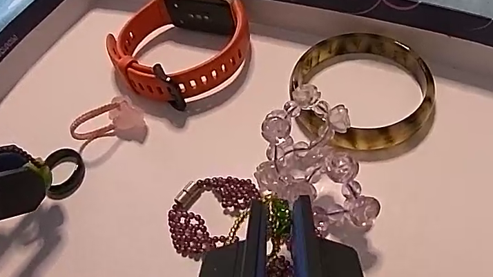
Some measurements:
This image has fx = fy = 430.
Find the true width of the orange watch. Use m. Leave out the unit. 0.065
